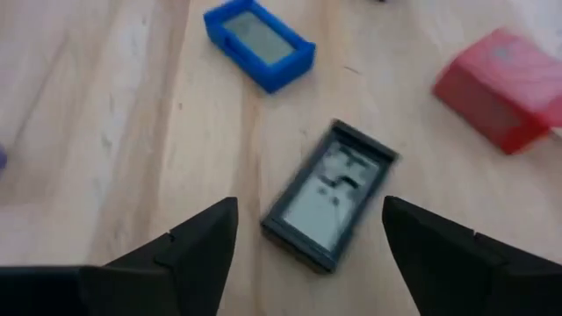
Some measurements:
| farther item, the small black display clock at column 311, row 220 vs the blue clock at column 264, row 46 | The blue clock. |
| true width of the small black display clock at column 311, row 220 | 32 mm. |
